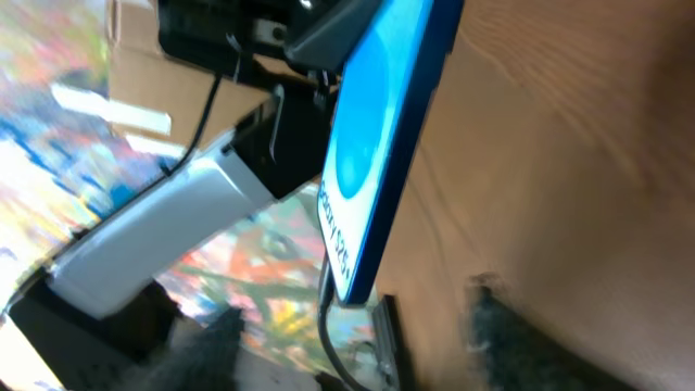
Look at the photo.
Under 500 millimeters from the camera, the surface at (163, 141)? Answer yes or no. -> No
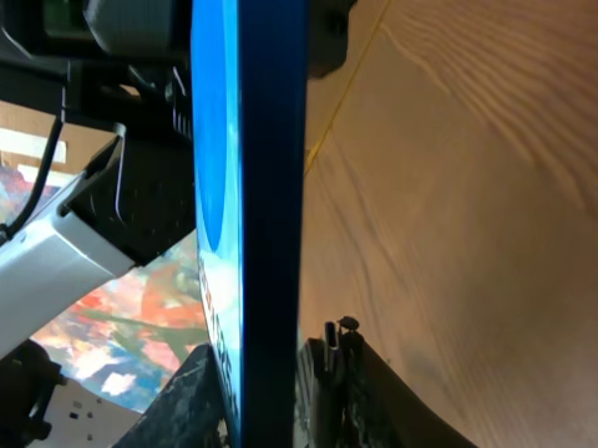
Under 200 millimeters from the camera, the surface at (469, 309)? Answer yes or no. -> No
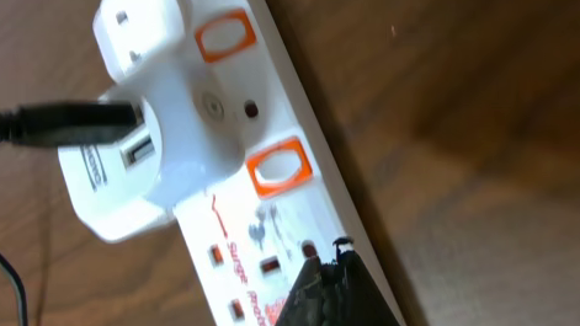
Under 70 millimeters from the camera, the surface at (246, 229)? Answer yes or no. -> No
